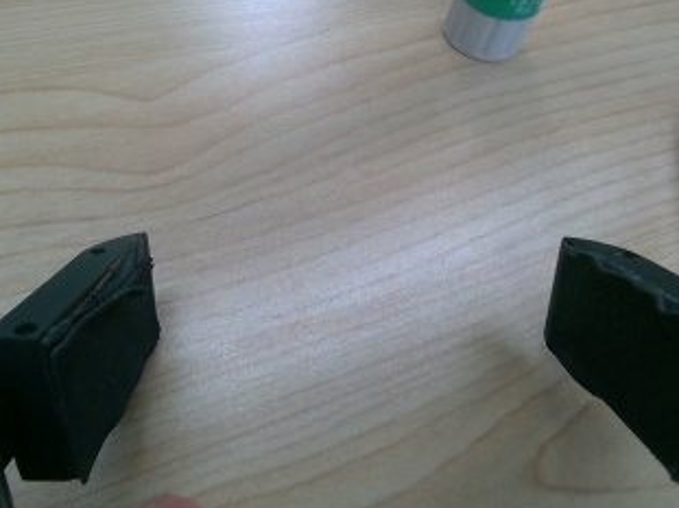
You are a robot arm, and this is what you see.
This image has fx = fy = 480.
Input: With the surface at (x=601, y=376) as zero, what's the depth of the small green-and-white glue stick at (x=494, y=18)? I need it in centimetres.
Output: 5.6 cm.
Input: With the surface at (x=599, y=264) as zero, what's the depth of the surface at (x=453, y=352)? I need it in centimetres.
Output: 2.7 cm.
Input: With the surface at (x=649, y=465) as zero, what's the depth of the surface at (x=112, y=94)? I need it in centimetres.
Output: 2.4 cm.
